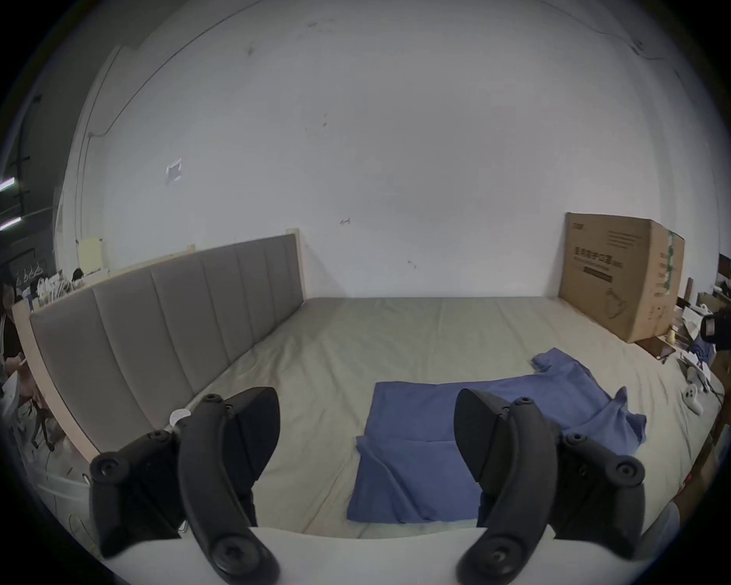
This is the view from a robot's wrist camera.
Relative to the camera, is the spot at <178, 262> farther off than the shirt located at <431, 468>? Answer yes or no. Answer: yes
depth from camera for the spot at <243, 428>
Measure in cm. Use a full sentence. Answer: Looking through the camera, the spot at <243, 428> is about 6.4 centimetres away.
Is the spot at <338, 428> more in the foreground than the spot at <465, 270>? Answer yes or no. Answer: yes
Estimate the camera's range to the spot at <255, 171>. Measure in cm. Use a full sentence. Answer: The spot at <255, 171> is at a depth of 104.5 centimetres.
Estimate depth: the spot at <302, 411>. Measure in cm. Use a full sentence. Answer: The spot at <302, 411> sits 42.0 centimetres from the camera.
200 centimetres: is the spot at <525, 256> farther than that from the camera? Answer yes or no. Answer: no
